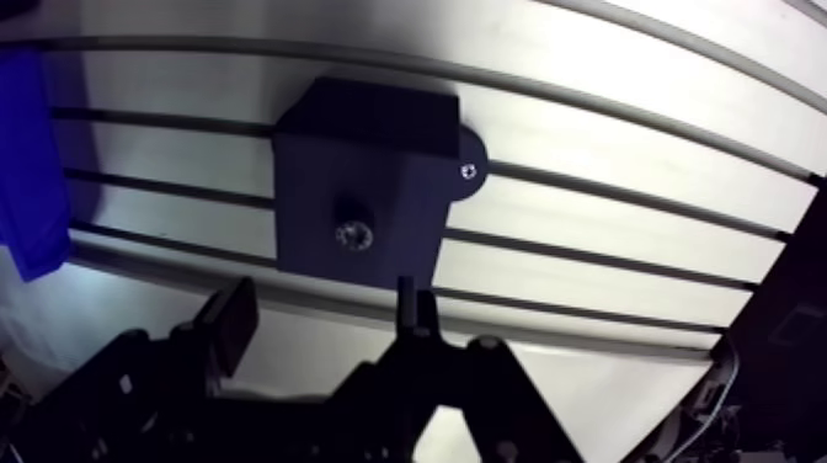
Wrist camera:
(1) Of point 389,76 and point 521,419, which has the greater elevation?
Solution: It's point 521,419.
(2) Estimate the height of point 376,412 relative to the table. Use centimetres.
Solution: It's 18.1 centimetres up.
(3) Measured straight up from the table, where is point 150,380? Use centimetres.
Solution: It's 16.8 centimetres up.
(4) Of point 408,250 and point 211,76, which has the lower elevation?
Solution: Point 211,76 is lower.
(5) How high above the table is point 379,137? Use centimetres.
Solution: Its height is 6.1 centimetres.
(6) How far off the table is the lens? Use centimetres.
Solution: It's 23.1 centimetres up.
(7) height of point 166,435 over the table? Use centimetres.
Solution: It's 19.7 centimetres up.
